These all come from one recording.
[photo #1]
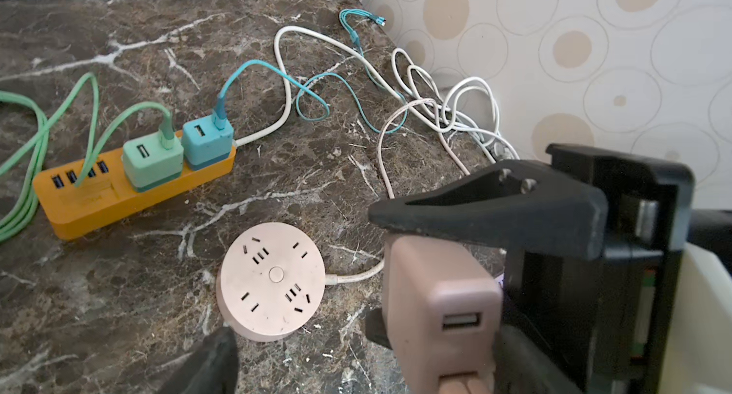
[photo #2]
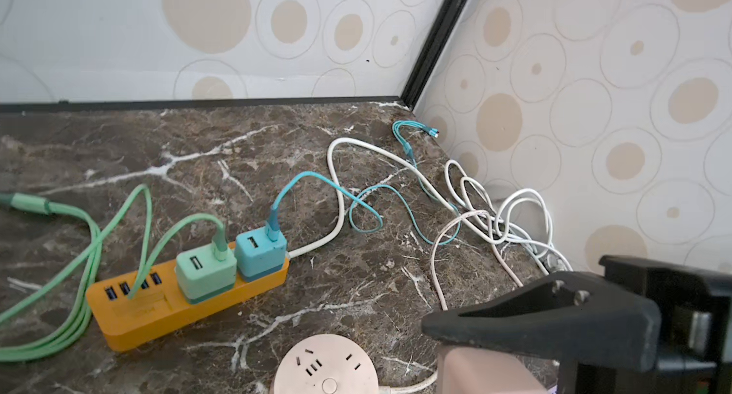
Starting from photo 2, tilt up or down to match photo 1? down
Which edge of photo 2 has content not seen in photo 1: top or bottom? top
